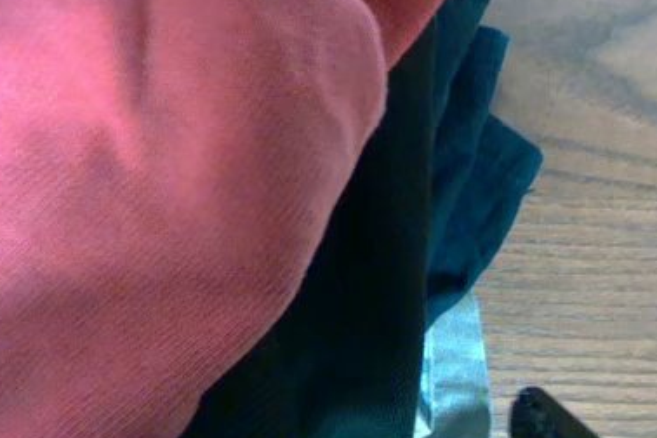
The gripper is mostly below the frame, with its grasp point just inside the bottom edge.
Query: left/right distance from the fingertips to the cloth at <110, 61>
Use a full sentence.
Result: The sideways correction needed to align the end effector with the cloth at <110, 61> is 32 mm to the left.
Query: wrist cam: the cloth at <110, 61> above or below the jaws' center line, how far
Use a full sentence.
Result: Viewed through the wrist-mounted camera, the cloth at <110, 61> is displaced vertically from the gripper's boresight by 60 mm up.
